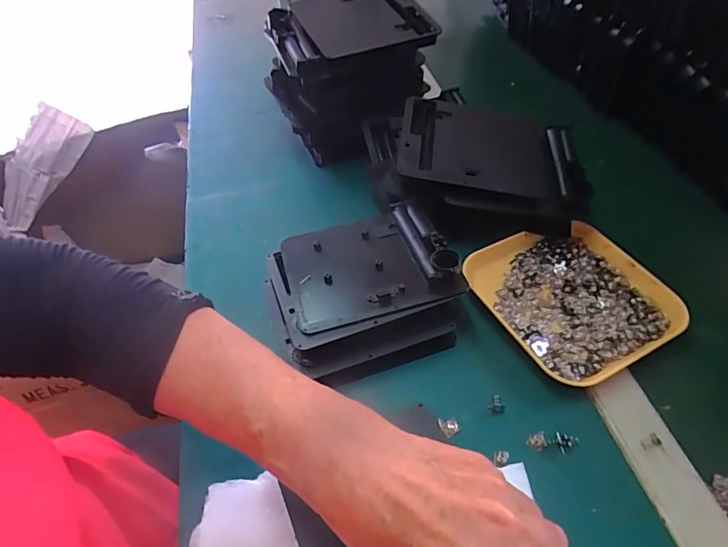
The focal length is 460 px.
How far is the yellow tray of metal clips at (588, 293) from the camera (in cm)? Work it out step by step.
Edges: (520, 232), (635, 362)
Actual size ≈ 14.9 cm
Size in pixels = sqrt((635 - 520)^2 + (362 - 232)^2) = 174 px
Distance = focal length * actual size / size in pixels = 460 * 14.9 / 174 = 39.4 cm
